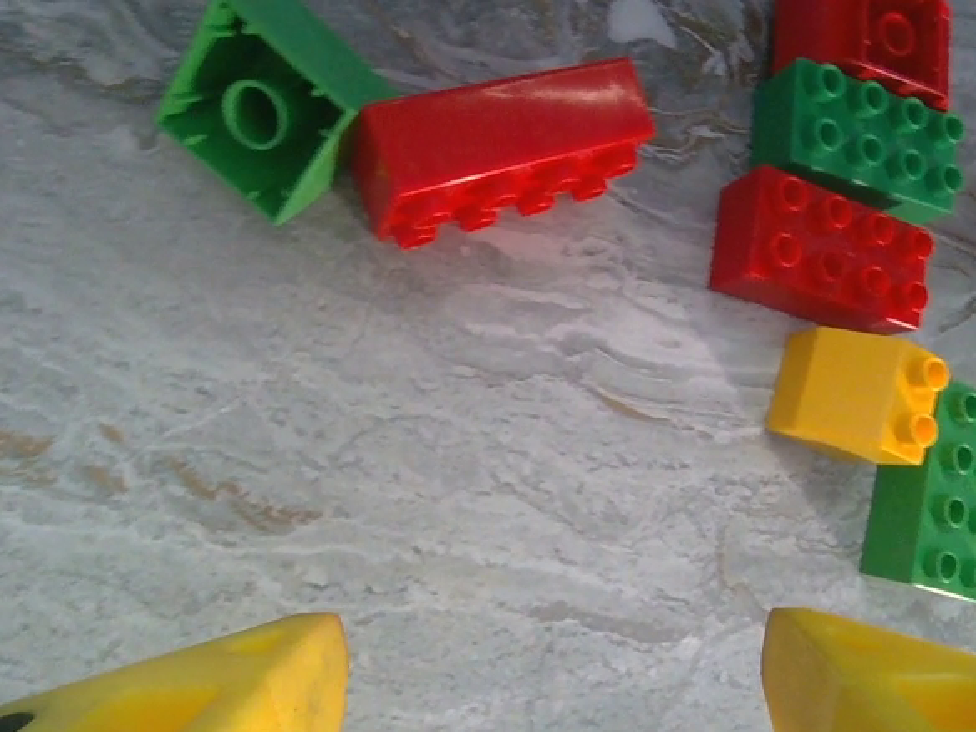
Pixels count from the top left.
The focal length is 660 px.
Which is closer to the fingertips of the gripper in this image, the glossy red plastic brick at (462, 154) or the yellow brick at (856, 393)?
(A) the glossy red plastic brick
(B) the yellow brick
A
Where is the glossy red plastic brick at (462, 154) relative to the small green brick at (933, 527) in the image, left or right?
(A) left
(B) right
A
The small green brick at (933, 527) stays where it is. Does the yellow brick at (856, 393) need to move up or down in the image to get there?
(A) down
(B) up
A
